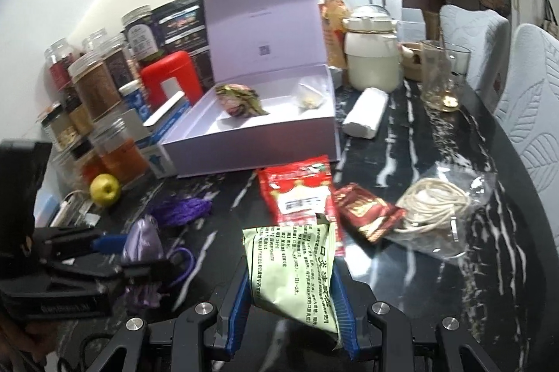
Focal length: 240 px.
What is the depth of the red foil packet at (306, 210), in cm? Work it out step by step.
Real size ~ 5.2 cm
Endpoints: (273, 217), (335, 205)
Apparent size = sqrt((335 - 273)**2 + (217 - 205)**2) = 63 px
Depth = focal length * real size / apparent size = 240 * 5.2 / 63 = 19.8 cm
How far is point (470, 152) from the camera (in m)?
0.243
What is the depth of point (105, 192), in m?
0.279
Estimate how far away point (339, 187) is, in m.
0.243
